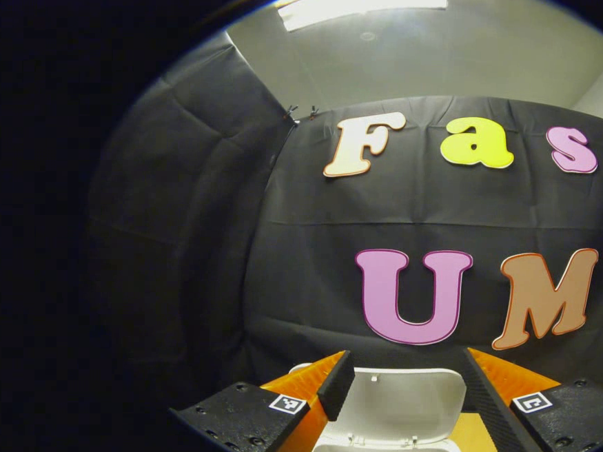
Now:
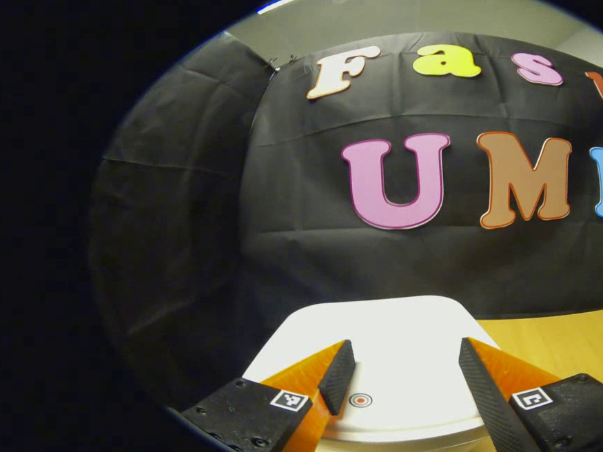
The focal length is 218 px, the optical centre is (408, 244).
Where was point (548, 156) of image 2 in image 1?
[573, 272]
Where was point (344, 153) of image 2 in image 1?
[359, 258]
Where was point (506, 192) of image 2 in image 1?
[523, 317]
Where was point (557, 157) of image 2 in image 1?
[581, 271]
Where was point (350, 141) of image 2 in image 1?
[366, 246]
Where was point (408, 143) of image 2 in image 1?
[427, 260]
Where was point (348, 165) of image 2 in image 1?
[362, 273]
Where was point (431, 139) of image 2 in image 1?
[453, 259]
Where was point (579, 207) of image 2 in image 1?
[596, 314]
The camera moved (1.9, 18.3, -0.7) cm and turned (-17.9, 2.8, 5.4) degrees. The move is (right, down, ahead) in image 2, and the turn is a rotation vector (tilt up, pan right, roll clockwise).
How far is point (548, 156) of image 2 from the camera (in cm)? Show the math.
Match in image 1: (573, 272)
Lens distortion: too large to triangulate
Depth by eye ≈ 50.9 cm
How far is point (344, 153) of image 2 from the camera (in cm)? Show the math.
Match in image 1: (359, 258)
Lens distortion: too large to triangulate
Depth by eye ≈ 59.4 cm
